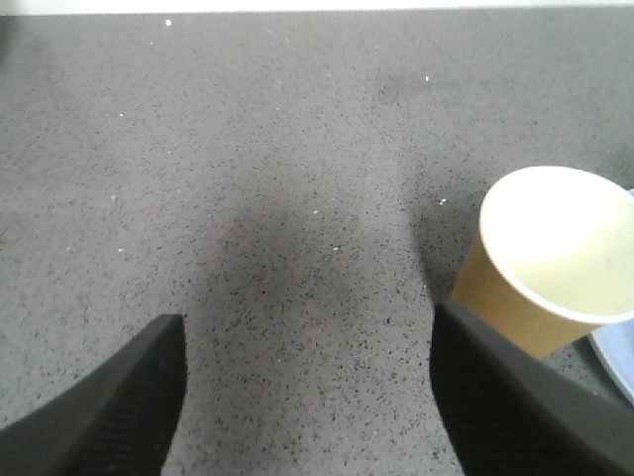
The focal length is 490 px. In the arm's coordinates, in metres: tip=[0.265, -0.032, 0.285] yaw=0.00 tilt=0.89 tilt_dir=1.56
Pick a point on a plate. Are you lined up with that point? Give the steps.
Plate: pixel (612, 341)
Spot straight below the gripper: (292, 432)
Offset right in the picture ≈ 0.209 m
Offset up in the picture ≈ 0.056 m
Picture right, in the arm's axes = (cos(yaw), sin(yaw)) = (cos(0.00), sin(0.00)) = (1.000, 0.000)
Picture up, in the arm's axes = (-sin(yaw), cos(yaw)) = (0.000, 1.000)
Move = offset right × picture right + offset up × picture up = 0.209 × (1.000, 0.000) + 0.056 × (0.000, 1.000) = (0.209, 0.056) m
New position = tip + move = (0.265, -0.032) + (0.209, 0.056) = (0.474, 0.024) m
Distance to move = √(0.209² + 0.056²) = 0.216 m
Lined up (within 0.02 m)? 0.216 ≥ 0.02, so no
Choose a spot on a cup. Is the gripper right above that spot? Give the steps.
Cup: pixel (547, 275)
Spot straight below the gripper: (292, 432)
Offset right in the picture ≈ 0.149 m
Offset up in the picture ≈ 0.082 m
Picture right, in the arm's axes = (cos(yaw), sin(yaw)) = (cos(0.00), sin(0.00)) = (1.000, 0.000)
Picture up, in the arm's axes = (-sin(yaw), cos(yaw)) = (0.000, 1.000)
Move = offset right × picture right + offset up × picture up = 0.149 × (1.000, 0.000) + 0.082 × (0.000, 1.000) = (0.149, 0.082) m
New position = tip + move = (0.265, -0.032) + (0.149, 0.082) = (0.414, 0.050) m
Distance to move = √(0.149² + 0.082²) = 0.170 m
Lined up (within 0.02 m)? 0.170 ≥ 0.02, so no
